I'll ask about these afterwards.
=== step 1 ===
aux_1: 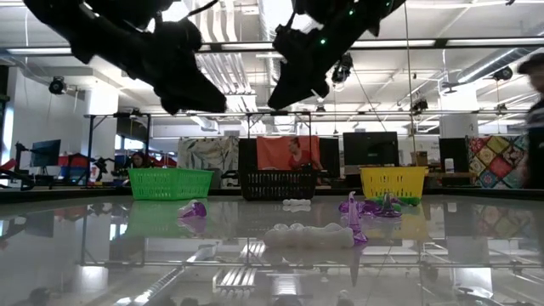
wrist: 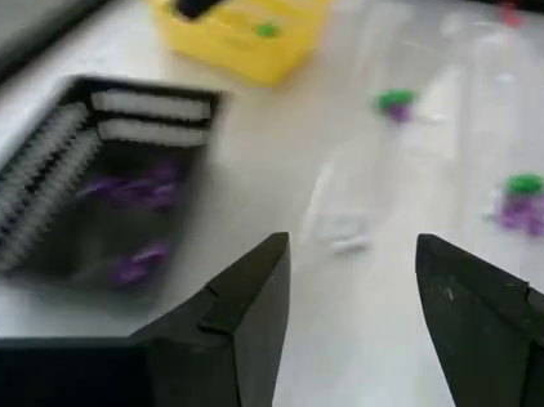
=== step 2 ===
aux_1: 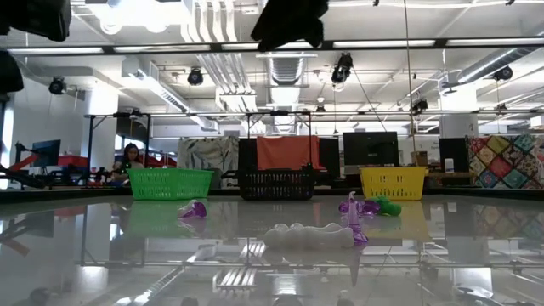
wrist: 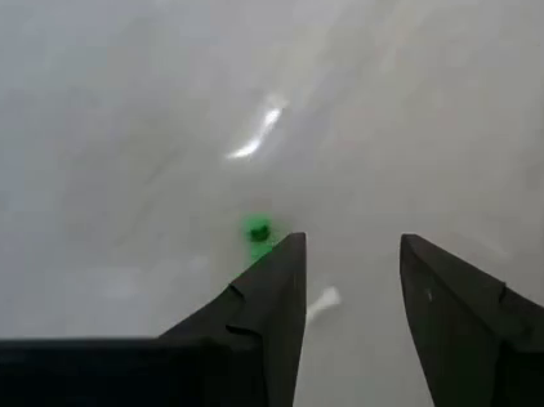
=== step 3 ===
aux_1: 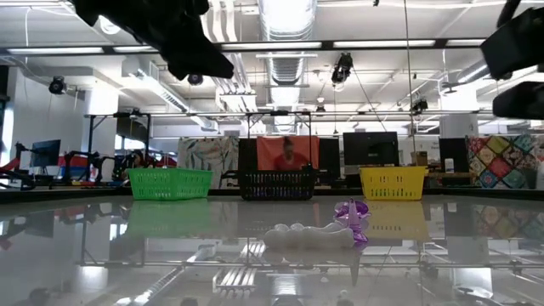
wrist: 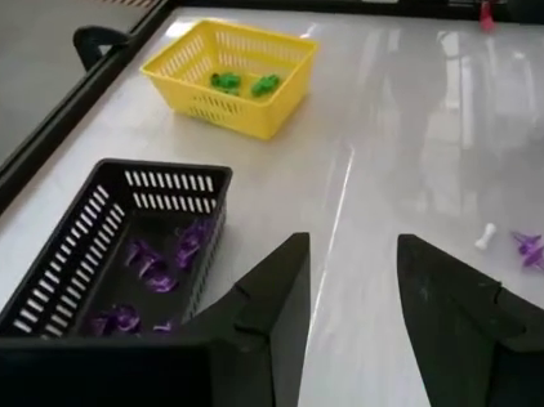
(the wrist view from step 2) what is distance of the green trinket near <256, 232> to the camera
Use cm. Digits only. 18.4
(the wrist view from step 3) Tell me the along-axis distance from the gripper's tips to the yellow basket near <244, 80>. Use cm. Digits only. 39.0
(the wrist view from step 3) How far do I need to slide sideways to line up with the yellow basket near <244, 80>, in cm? 9.5 to the left
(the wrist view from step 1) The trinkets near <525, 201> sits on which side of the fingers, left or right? right
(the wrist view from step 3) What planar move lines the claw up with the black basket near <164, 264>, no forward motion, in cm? 13.0 to the left and 11.8 down
